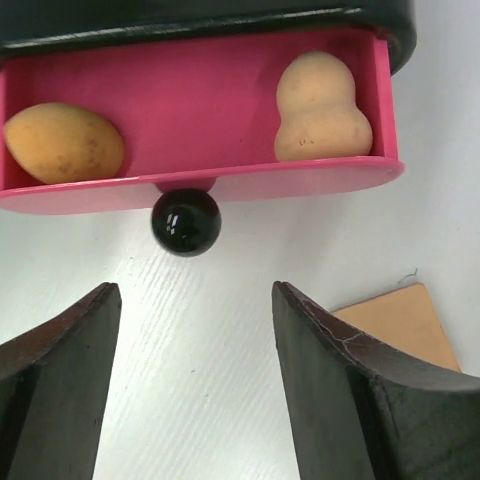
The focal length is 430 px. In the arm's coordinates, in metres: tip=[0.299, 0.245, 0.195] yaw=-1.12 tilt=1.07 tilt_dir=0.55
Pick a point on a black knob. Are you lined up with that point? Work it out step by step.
Black knob: pixel (186, 214)
Where the gripper would land if lowered straight down: (239, 303)
Gap right in the image ≈ -0.005 m
Gap up in the image ≈ 0.030 m
Image right, in the arm's axes = (cos(yaw), sin(yaw)) = (cos(-1.12), sin(-1.12)) = (0.436, -0.900)
Image up, in the arm's axes = (-sin(yaw), cos(yaw)) = (0.900, 0.436)
Move = gap right × image right + gap up × image up = -0.005 × (0.436, -0.900) + 0.030 × (0.900, 0.436) = (0.025, 0.018) m
New position = tip + move = (0.299, 0.245) + (0.025, 0.018) = (0.324, 0.263) m
Distance to move = √(0.025² + 0.018²) = 0.031 m
Lined up (within 0.02 m)? 0.031 ≥ 0.02, so no
